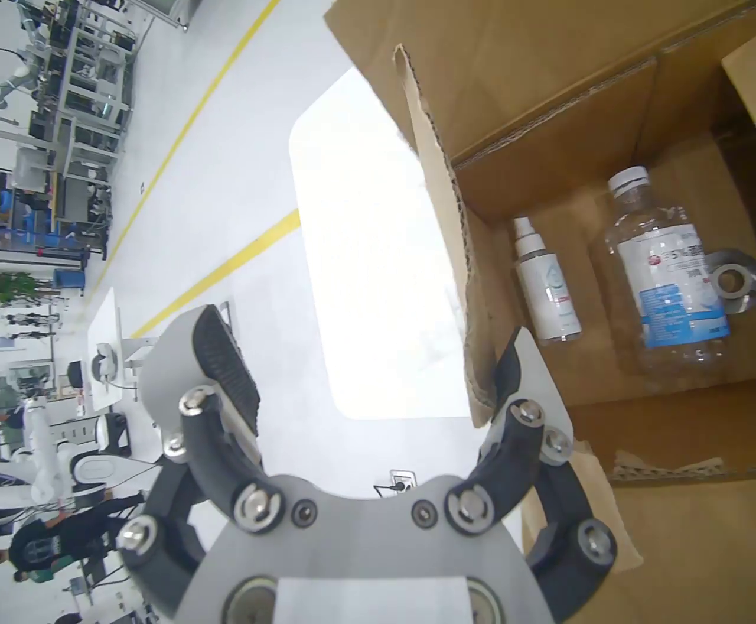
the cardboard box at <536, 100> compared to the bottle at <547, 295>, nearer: cardboard box
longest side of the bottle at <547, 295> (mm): 135
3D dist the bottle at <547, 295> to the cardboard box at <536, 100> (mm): 174
